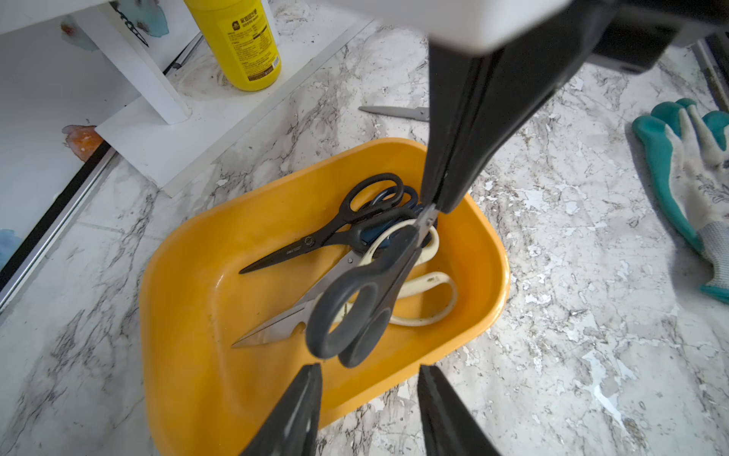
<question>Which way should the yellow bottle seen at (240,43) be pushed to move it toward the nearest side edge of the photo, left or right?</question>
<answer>left</answer>
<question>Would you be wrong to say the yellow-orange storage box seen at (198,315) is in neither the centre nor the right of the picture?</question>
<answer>no</answer>
